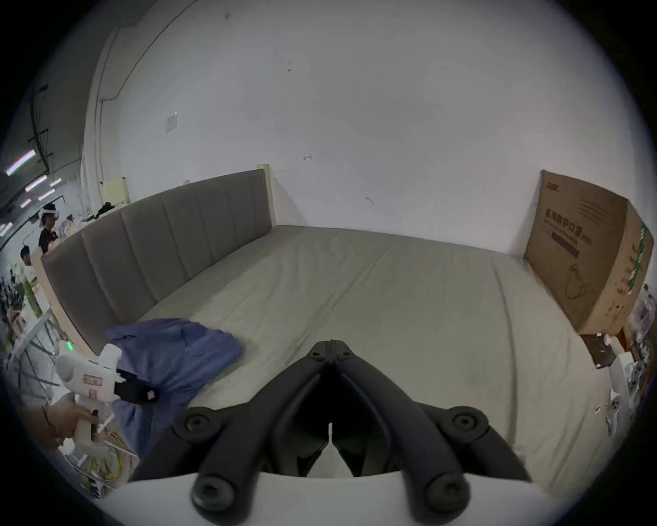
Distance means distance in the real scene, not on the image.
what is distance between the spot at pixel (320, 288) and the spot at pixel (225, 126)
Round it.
1.29 m
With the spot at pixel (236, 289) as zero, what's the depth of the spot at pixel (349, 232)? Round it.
0.41 m
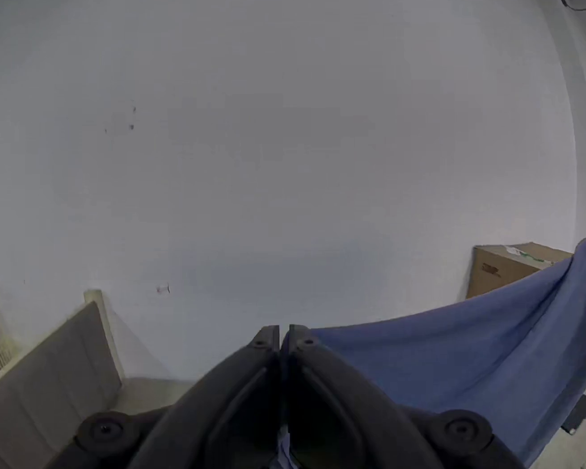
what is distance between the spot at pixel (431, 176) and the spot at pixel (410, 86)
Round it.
0.36 m
